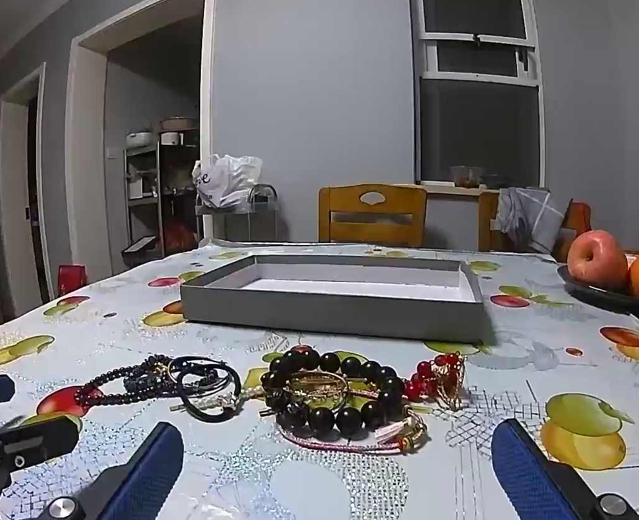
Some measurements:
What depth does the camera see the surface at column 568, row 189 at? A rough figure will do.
1298 mm.

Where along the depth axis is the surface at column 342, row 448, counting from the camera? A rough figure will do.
177 mm.

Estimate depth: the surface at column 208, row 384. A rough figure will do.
244 mm.

